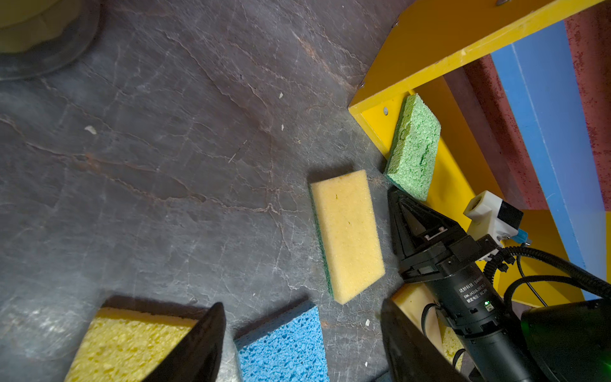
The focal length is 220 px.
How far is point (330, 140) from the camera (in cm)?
24.3
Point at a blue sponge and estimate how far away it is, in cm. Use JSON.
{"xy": [281, 350], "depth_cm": 18.2}
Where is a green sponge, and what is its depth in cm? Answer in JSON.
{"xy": [410, 166], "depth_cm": 27.1}
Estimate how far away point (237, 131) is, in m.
0.186
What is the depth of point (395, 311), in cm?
8.3
